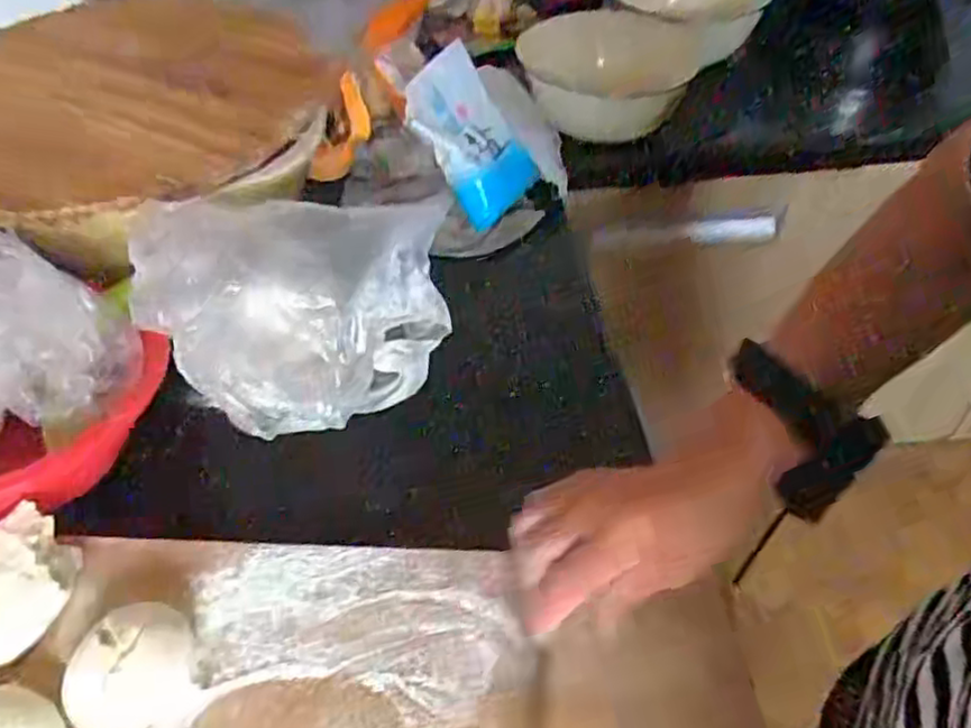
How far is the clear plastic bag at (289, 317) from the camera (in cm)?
52.8
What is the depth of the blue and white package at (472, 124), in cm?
76.8
